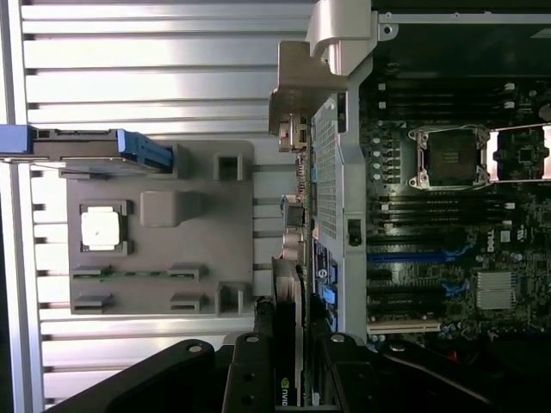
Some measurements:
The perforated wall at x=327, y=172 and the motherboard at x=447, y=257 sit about 20 cm from each other.
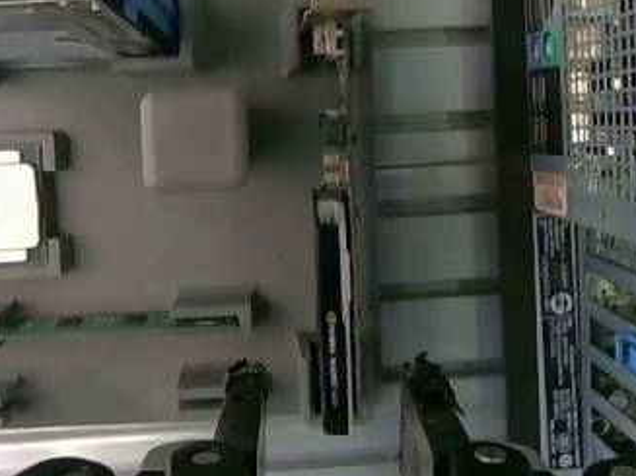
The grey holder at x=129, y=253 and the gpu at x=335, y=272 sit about 12 cm from each other.
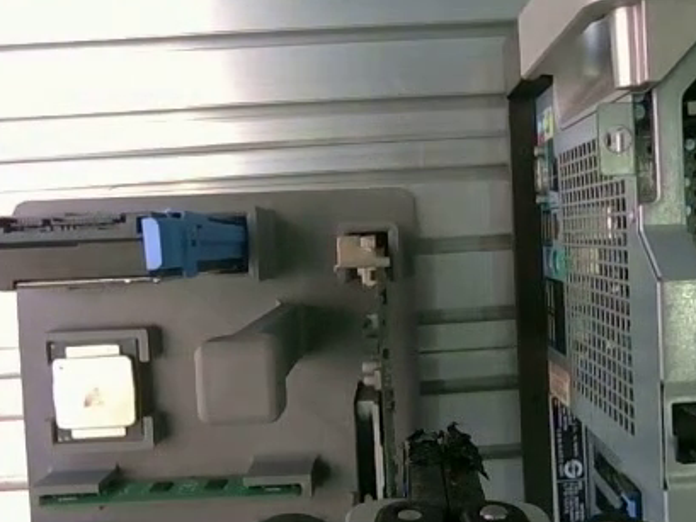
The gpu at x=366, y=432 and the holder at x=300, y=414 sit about 9 cm from each other.
